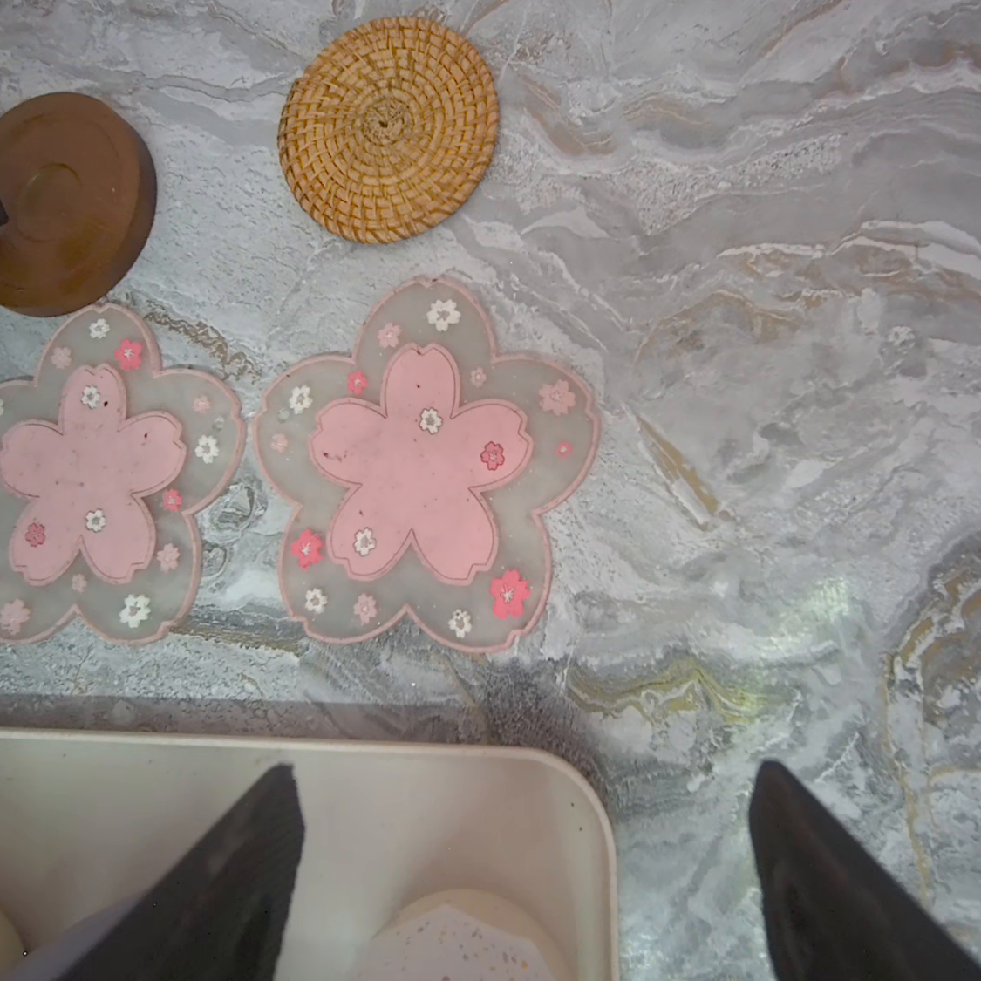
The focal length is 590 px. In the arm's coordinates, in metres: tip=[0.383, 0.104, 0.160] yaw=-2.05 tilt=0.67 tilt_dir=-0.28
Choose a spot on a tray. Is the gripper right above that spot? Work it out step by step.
Tray: at (41, 818)
Going straight down, the gripper lands at: (568, 669)
Gap right in the image ≈ -0.232 m
Gap up in the image ≈ -0.063 m
Image right, in the arm's axes = (cos(yaw), sin(yaw)) = (cos(-2.05), sin(-2.05)) = (-0.461, -0.887)
Image up, in the arm's axes = (-sin(yaw), cos(yaw)) = (0.887, -0.461)
Move = gap right × image right + gap up × image up = -0.232 × (-0.461, -0.887) + (-0.063) × (0.887, -0.461) = (0.051, 0.235) m
New position = tip + move = (0.383, 0.104) + (0.051, 0.235) = (0.434, 0.339) m
Distance to move = √(0.051² + 0.235²) = 0.240 m
Lined up (within 0.02 m)? 0.240 ≥ 0.02, so no
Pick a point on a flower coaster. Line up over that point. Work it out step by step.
Flower coaster: at (93, 455)
Going straight down, the gripper lands at: (568, 669)
Gap right in the image ≈ -0.224 m
Gap up in the image ≈ 0.088 m
Image right, in the arm's axes = (cos(yaw), sin(yaw)) = (cos(-2.05), sin(-2.05)) = (-0.461, -0.887)
Image up, in the arm's axes = (-sin(yaw), cos(yaw)) = (0.887, -0.461)
Move = gap right × image right + gap up × image up = -0.224 × (-0.461, -0.887) + 0.088 × (0.887, -0.461) = (0.181, 0.158) m
New position = tip + move = (0.383, 0.104) + (0.181, 0.158) = (0.564, 0.262) m
Distance to move = √(0.181² + 0.158²) = 0.240 m
Lined up before the move (within 0.02 m)? 0.240 ≥ 0.02, so no
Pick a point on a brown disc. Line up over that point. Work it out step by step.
Brown disc: at (58, 157)
Going straight down, the gripper lands at: (568, 669)
Gap right in the image ≈ -0.251 m
Gap up in the image ≈ 0.230 m
Image right, in the arm's axes = (cos(yaw), sin(yaw)) = (cos(-2.05), sin(-2.05)) = (-0.461, -0.887)
Image up, in the arm's axes = (-sin(yaw), cos(yaw)) = (0.887, -0.461)
Move = gap right × image right + gap up × image up = -0.251 × (-0.461, -0.887) + 0.230 × (0.887, -0.461) = (0.320, 0.117) m
New position = tip + move = (0.383, 0.104) + (0.320, 0.117) = (0.703, 0.221) m
Distance to move = √(0.320² + 0.117²) = 0.341 m
Lined up before the move (within 0.02 m)? 0.341 ≥ 0.02, so no
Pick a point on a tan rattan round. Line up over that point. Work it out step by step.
Tan rattan round: at (390, 113)
Going straight down, the gripper lands at: (568, 669)
Gap right in the image ≈ -0.079 m
Gap up in the image ≈ 0.236 m
Image right, in the arm's axes = (cos(yaw), sin(yaw)) = (cos(-2.05), sin(-2.05)) = (-0.461, -0.887)
Image up, in the arm's axes = (-sin(yaw), cos(yaw)) = (0.887, -0.461)
Move = gap right × image right + gap up × image up = -0.079 × (-0.461, -0.887) + 0.236 × (0.887, -0.461) = (0.246, -0.039) m
New position = tip + move = (0.383, 0.104) + (0.246, -0.039) = (0.629, 0.065) m
Distance to move = √(0.246² + (-0.039)²) = 0.249 m
Lined up before the move (within 0.02 m)? 0.249 ≥ 0.02, so no
